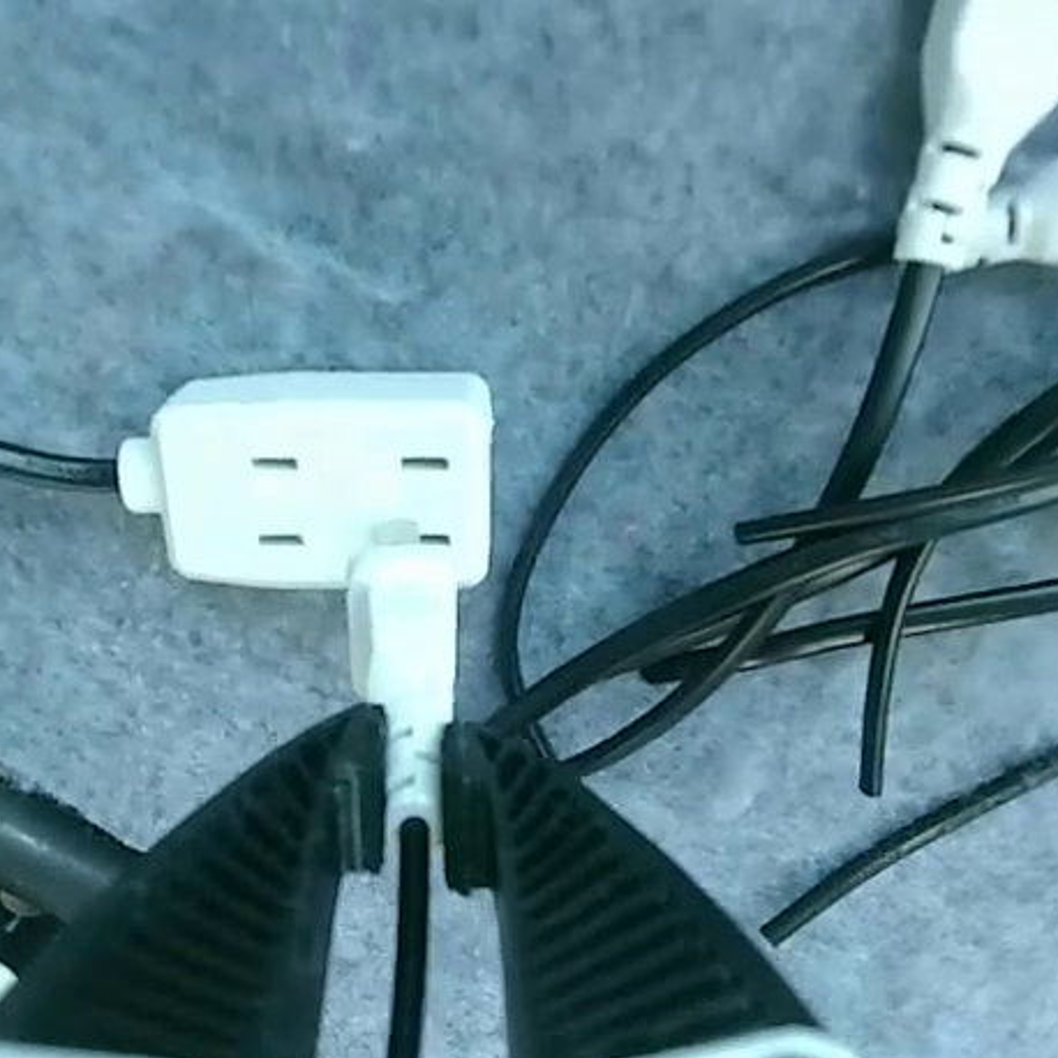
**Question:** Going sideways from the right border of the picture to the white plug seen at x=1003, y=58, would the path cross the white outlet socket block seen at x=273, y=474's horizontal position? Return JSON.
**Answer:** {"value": "no"}

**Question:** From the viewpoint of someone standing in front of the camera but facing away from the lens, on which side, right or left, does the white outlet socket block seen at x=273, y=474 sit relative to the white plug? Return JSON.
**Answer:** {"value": "left"}

